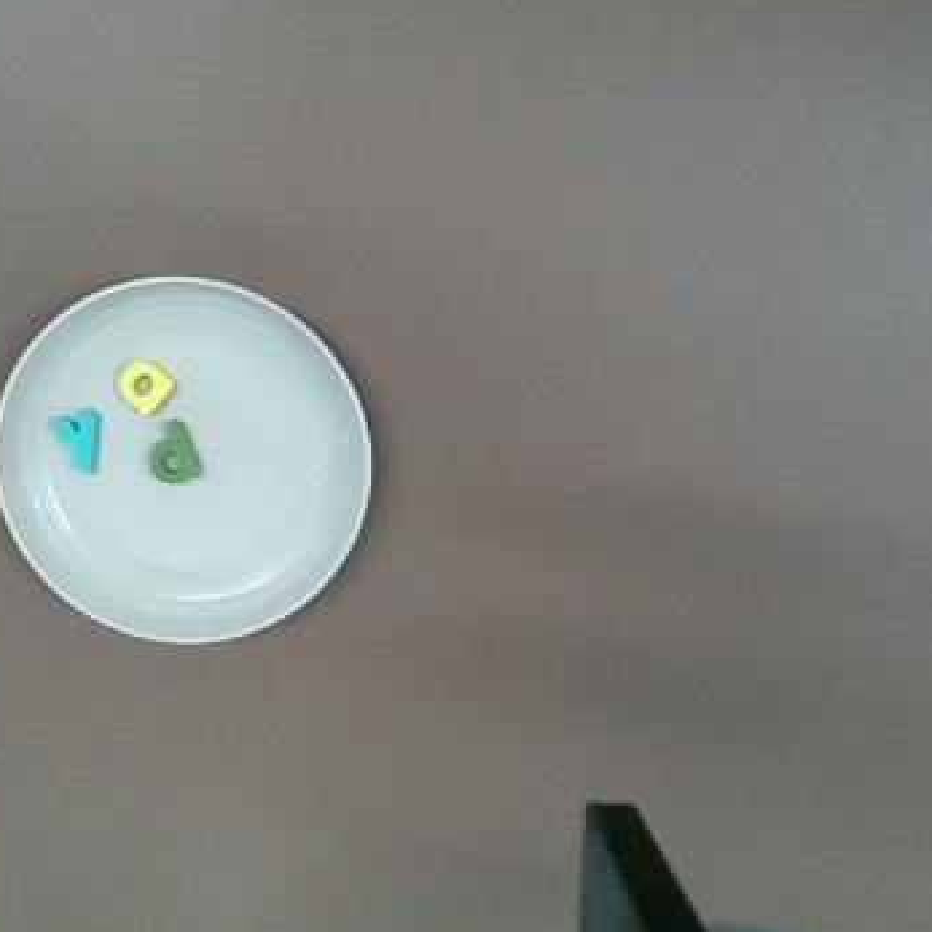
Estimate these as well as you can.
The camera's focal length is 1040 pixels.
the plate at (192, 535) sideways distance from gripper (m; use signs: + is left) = 0.076
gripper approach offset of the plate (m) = 0.411
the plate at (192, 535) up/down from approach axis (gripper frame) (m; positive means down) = 0.037
